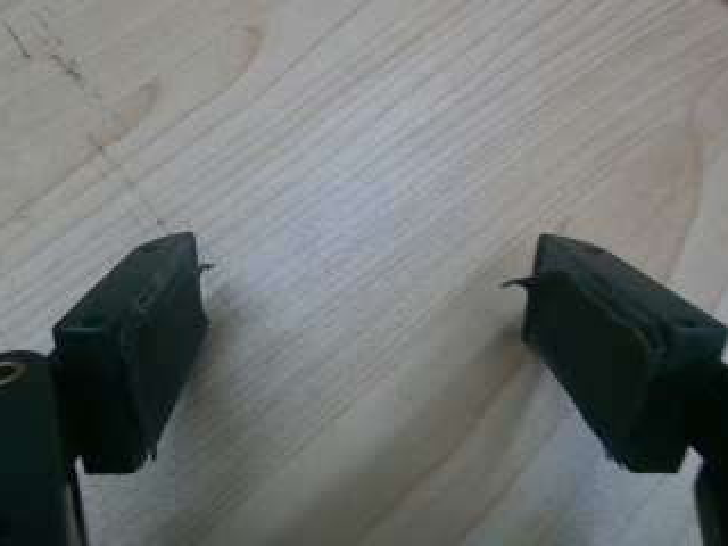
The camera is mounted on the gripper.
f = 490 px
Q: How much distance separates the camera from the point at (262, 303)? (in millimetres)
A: Depth: 105 mm.
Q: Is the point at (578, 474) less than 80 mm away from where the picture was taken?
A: nope
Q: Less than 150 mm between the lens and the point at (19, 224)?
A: yep
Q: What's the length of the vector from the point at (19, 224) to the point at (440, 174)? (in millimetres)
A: approx 100 mm
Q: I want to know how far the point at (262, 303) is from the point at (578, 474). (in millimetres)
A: Estimated: 71 mm.
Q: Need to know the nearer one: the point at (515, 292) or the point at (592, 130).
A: It's the point at (515, 292).
